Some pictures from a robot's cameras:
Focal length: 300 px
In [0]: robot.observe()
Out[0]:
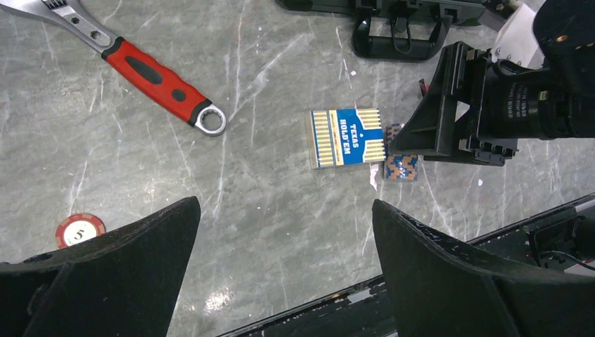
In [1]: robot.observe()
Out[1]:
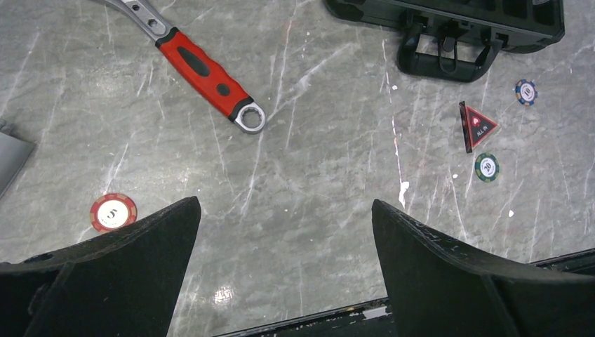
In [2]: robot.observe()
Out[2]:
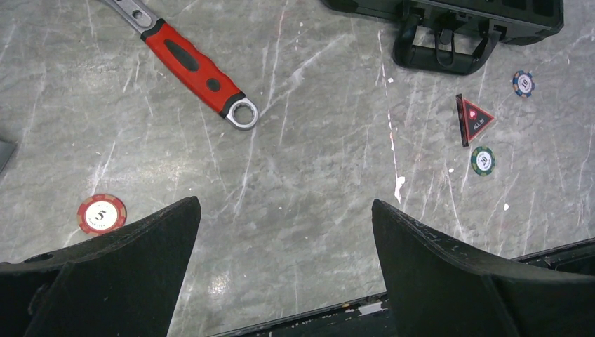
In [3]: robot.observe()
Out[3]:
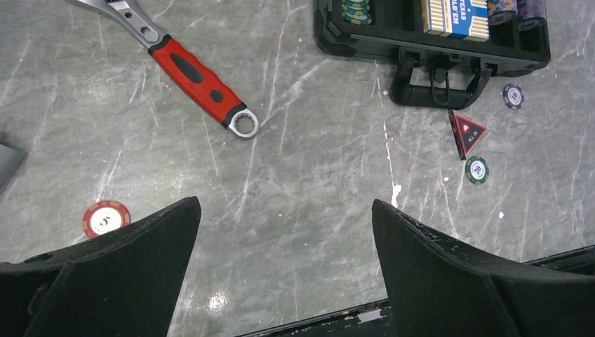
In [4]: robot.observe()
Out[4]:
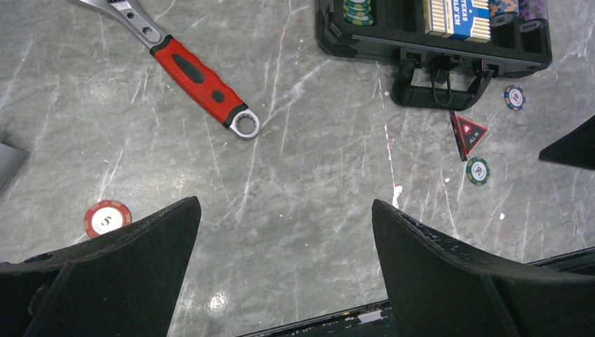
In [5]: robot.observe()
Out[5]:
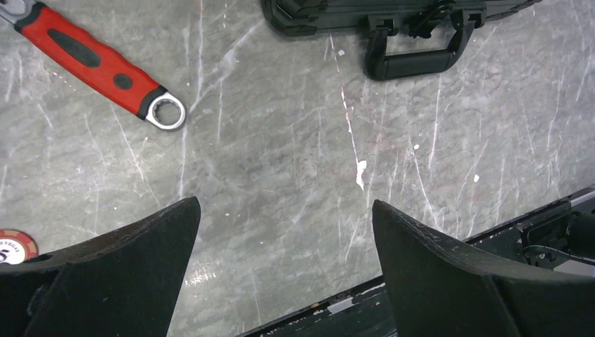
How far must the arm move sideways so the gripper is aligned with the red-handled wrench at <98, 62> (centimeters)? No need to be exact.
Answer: 15 centimeters left.
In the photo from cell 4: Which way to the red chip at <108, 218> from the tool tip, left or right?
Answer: Left.
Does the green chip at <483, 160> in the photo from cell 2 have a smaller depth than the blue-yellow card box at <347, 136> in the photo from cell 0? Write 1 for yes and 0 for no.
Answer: 0
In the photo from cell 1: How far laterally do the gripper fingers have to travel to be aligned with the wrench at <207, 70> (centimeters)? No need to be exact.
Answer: 9 centimeters left.
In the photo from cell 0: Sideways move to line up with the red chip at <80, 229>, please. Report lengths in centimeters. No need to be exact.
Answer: 20 centimeters left.
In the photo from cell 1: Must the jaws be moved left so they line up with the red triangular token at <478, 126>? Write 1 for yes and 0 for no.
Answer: 0
